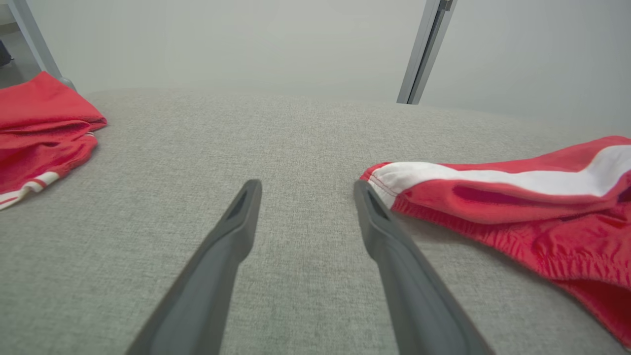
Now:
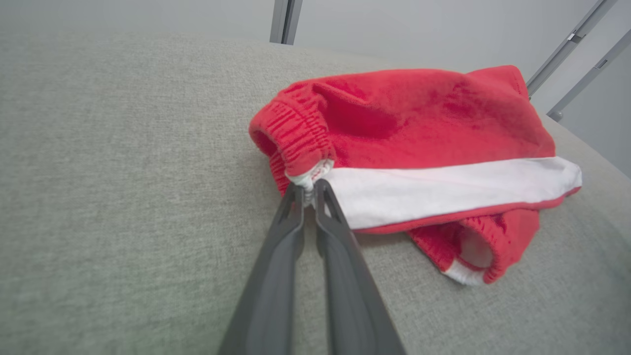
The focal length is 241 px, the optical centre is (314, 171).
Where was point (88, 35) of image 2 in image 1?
[295, 107]
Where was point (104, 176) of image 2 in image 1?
[337, 213]
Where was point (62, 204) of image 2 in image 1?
[318, 229]
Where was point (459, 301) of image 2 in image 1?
out of view
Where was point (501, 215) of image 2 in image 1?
out of view
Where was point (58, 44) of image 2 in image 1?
[280, 114]
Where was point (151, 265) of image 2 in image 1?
[380, 283]
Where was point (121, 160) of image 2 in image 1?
[345, 203]
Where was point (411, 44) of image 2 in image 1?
[553, 96]
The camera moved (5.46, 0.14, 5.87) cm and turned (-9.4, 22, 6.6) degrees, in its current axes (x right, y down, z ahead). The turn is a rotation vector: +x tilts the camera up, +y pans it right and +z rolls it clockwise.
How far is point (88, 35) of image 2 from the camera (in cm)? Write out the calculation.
Same point in image 1: (295, 107)
Lens distortion: too large to triangulate
Depth by eye ≈ 20.7 cm
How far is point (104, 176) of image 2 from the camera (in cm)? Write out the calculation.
Same point in image 1: (337, 213)
Lens distortion: too large to triangulate
Depth by eye ≈ 11.6 cm
